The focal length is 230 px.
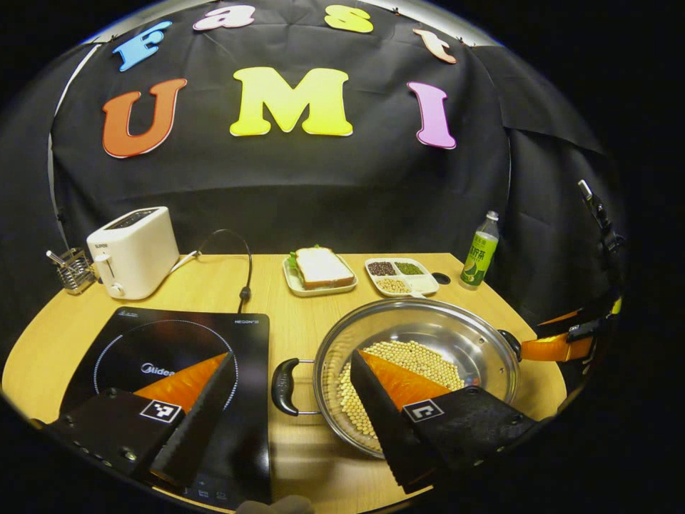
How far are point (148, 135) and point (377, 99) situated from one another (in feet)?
2.326

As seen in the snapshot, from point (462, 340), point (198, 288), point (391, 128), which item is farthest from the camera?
point (391, 128)

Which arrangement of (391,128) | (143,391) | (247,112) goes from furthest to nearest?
1. (391,128)
2. (247,112)
3. (143,391)

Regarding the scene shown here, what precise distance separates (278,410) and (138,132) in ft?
2.756

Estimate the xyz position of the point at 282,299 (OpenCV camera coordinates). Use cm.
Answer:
(-11.4, 9.3, 41.8)

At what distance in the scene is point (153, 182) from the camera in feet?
1.499

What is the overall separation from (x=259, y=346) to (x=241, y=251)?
44.2cm

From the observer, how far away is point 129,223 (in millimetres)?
318

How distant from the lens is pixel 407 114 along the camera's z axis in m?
0.580

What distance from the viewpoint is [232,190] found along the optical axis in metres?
0.550

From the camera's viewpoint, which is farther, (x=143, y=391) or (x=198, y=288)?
(x=198, y=288)

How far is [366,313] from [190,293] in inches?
13.73

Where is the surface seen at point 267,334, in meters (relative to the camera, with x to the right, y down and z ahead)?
(-0.093, 0.115, 0.269)

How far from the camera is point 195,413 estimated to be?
0.059 metres

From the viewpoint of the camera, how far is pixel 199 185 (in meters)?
0.512

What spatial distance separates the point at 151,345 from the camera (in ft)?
0.620

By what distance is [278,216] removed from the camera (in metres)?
0.620

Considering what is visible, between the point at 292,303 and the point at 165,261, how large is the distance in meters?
0.321

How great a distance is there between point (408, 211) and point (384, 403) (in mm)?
717

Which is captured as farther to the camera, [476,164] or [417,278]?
[476,164]

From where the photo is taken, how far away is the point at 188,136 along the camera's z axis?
441mm

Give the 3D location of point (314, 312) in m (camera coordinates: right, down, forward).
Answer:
(-0.048, 0.113, 0.397)

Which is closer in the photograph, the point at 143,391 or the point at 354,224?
the point at 143,391
